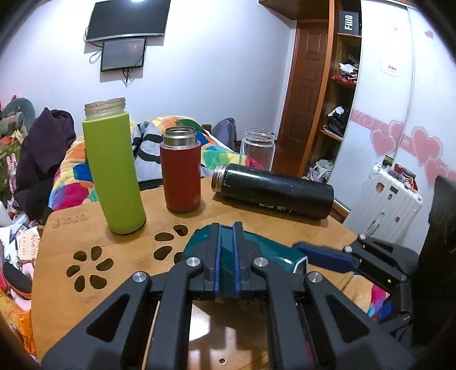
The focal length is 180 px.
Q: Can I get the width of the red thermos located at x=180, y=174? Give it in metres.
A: around 0.057 metres
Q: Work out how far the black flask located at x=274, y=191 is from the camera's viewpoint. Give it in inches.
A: around 10.6 inches
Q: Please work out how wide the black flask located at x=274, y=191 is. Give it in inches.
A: around 2.3 inches
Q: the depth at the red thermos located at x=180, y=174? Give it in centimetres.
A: around 23.9 centimetres
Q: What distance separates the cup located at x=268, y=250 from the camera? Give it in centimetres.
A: around 11.3 centimetres
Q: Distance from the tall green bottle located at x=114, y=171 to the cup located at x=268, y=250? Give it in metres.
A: around 0.183 metres
